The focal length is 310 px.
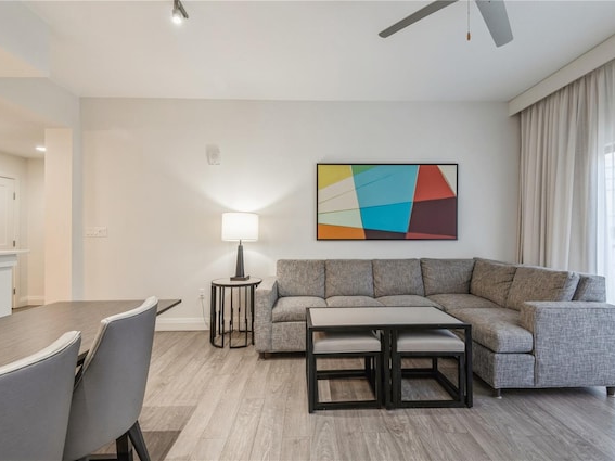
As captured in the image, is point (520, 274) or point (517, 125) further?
point (517, 125)

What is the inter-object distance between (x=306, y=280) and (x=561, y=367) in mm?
2206

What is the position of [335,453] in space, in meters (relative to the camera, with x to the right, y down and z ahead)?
(0.15, 1.15, 1.61)

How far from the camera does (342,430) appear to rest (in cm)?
181

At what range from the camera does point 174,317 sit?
3.67 m

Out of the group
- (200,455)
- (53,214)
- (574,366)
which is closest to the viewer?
(200,455)

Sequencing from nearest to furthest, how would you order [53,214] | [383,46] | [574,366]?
[574,366]
[383,46]
[53,214]

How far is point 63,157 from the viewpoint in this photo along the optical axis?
3571mm

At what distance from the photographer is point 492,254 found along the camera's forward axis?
3.70m

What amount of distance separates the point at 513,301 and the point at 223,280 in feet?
9.13

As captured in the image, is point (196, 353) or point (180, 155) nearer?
point (196, 353)

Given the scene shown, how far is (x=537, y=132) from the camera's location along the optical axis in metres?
3.32

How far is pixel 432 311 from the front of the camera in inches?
92.3

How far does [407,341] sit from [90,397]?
1.69m

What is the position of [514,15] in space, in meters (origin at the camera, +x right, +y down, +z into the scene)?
(1.48, -1.54, 2.19)

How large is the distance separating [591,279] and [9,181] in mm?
7180

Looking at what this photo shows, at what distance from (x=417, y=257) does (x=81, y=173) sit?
13.2 ft

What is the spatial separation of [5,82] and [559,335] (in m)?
4.84

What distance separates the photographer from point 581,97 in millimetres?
2783

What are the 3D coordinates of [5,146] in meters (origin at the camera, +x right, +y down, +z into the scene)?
(-4.12, -1.14, 4.41)

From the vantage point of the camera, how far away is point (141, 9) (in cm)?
220

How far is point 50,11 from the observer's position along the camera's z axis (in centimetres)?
226

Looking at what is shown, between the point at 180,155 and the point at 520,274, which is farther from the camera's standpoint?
the point at 180,155
